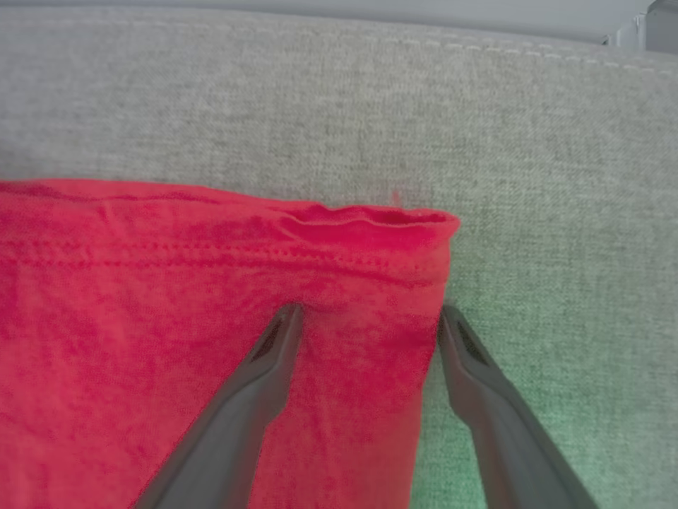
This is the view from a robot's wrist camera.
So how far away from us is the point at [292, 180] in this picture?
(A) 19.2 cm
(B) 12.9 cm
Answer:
B
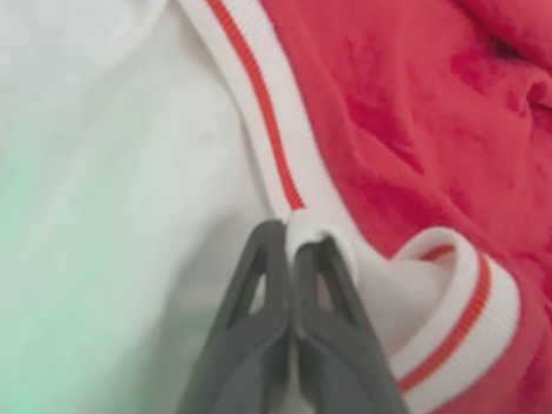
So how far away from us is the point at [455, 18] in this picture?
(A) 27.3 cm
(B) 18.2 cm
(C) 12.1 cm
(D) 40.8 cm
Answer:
B
